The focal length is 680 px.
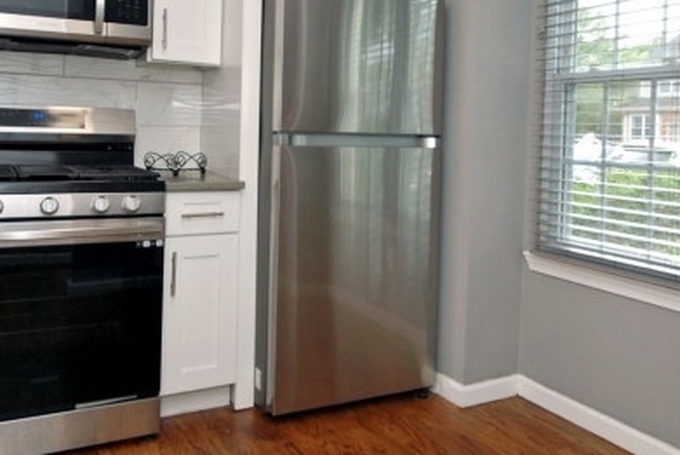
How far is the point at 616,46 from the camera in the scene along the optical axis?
8.21ft

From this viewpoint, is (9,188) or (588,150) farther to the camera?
(588,150)

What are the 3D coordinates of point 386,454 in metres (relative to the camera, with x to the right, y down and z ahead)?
(0.16, 0.79, 2.44)

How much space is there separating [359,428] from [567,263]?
1049 mm

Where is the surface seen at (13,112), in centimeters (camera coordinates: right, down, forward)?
(-126, -45, 260)

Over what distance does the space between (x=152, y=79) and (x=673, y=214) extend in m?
2.15

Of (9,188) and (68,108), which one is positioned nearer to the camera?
(9,188)

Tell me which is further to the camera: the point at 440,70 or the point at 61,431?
the point at 440,70

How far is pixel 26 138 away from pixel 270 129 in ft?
3.15

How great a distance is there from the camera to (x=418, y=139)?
2800 millimetres

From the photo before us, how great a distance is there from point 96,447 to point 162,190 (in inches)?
36.4

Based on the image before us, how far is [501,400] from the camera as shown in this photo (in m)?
2.95

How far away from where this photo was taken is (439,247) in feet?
9.57

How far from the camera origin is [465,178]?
2790mm

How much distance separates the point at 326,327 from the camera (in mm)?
2683

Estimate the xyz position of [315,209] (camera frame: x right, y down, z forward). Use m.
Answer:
(-0.09, -0.08, 2.60)

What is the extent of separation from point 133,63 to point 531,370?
216 centimetres

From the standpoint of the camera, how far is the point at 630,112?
97.6 inches

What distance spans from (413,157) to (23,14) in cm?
154

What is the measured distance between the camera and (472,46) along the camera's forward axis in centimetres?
273

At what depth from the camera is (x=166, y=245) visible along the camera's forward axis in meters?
2.49
